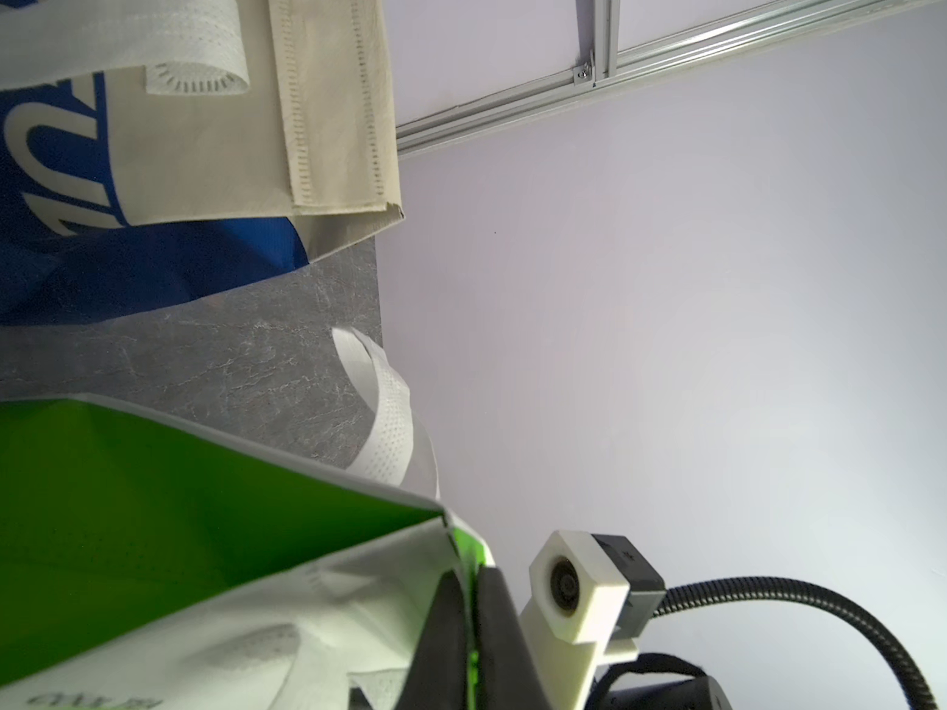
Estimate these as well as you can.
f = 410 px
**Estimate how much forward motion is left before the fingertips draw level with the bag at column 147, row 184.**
7.6 centimetres ahead.

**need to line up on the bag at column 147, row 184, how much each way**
Slide 9.9 centimetres left and 7.6 centimetres up.

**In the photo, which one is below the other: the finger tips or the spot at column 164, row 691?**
The spot at column 164, row 691 appears below the finger tips in the photo.

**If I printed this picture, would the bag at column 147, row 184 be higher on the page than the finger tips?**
Yes.

